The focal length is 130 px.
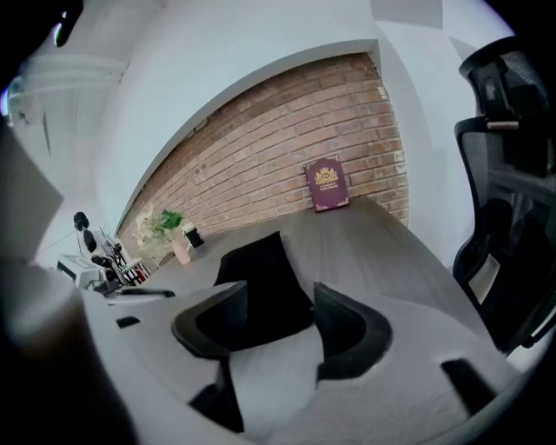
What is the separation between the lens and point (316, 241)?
38.9 cm

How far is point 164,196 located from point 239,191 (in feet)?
2.733

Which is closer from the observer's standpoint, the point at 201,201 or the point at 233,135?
the point at 233,135

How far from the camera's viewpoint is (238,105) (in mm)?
549

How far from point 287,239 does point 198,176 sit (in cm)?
74.5

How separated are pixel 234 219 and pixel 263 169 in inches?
14.95

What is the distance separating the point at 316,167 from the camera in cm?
53.8

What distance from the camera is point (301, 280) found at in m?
0.270

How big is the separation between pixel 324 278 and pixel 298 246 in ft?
0.516

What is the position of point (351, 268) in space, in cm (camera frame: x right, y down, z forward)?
(15.5, 10.8, 24.5)

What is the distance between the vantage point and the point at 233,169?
2.295 feet

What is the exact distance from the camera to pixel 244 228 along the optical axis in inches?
30.42

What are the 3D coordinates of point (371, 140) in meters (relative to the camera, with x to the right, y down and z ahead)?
(0.424, -0.352, 0.468)

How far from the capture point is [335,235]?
1.230ft

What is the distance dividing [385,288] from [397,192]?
591 millimetres

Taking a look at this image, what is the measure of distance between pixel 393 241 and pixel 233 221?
822 mm

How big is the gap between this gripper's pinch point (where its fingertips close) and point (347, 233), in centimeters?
33.3

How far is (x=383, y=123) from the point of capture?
16.50 inches

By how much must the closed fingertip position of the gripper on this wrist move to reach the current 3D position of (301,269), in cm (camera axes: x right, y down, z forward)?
(6.3, 7.3, 19.5)

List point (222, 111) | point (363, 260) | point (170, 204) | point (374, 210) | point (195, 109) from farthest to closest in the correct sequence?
point (170, 204) → point (222, 111) → point (195, 109) → point (374, 210) → point (363, 260)

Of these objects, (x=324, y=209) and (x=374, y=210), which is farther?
(x=324, y=209)

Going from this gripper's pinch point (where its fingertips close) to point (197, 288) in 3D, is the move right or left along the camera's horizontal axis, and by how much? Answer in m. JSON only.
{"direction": "left", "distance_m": 0.256}

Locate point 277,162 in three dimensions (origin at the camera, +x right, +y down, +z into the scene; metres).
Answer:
(-0.002, -0.279, 0.626)

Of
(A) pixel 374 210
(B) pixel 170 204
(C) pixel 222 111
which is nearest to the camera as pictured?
(A) pixel 374 210

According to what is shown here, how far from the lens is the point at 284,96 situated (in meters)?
0.488

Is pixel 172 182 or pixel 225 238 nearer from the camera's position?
pixel 225 238

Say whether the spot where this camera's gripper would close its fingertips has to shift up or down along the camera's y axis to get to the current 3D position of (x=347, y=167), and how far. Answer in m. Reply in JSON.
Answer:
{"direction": "up", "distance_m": 0.289}
